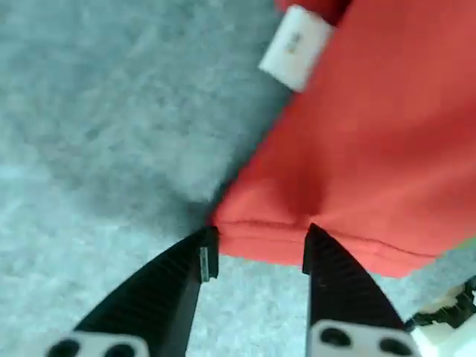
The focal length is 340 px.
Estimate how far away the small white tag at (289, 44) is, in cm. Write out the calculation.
Real span: about 1.4 cm
Endpoints: (273, 36), (317, 58)
Span in pixels = sqrt((317 - 273)^2 + (58 - 36)^2) = 49 px
Depth = focal length * real span / span in pixels = 340 * 1.4 / 49 = 9.7 cm
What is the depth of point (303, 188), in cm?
11.6
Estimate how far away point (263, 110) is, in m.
0.101
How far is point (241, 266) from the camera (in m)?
0.136
